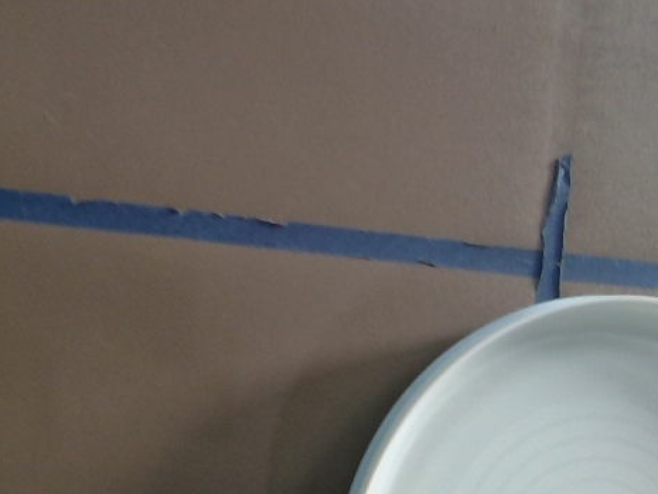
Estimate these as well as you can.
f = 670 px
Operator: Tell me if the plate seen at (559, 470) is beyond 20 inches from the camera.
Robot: no
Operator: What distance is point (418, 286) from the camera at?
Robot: 9.0 inches
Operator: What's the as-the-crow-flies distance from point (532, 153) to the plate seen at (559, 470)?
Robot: 4.3 inches
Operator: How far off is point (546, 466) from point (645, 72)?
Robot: 5.7 inches
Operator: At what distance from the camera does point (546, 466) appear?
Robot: 8.8 inches
